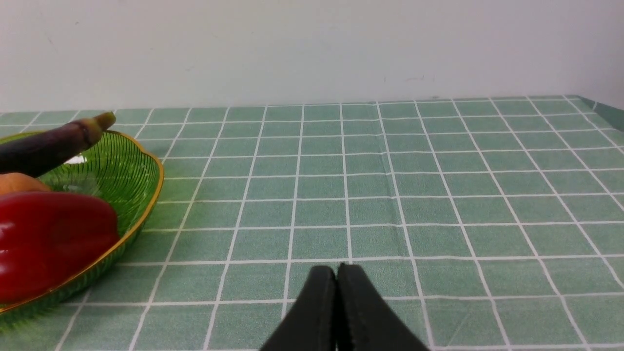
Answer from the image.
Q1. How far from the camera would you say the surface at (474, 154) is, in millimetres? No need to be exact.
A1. 512

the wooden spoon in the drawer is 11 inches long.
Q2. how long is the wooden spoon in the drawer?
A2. the wooden spoon is 11 inches long.

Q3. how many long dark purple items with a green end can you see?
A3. there is one.

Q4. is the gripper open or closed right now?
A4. it looks closed

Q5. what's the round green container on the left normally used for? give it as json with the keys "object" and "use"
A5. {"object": "round green container", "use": "holding or serving food"}

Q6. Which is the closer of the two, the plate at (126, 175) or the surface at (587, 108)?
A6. plate at (126, 175)

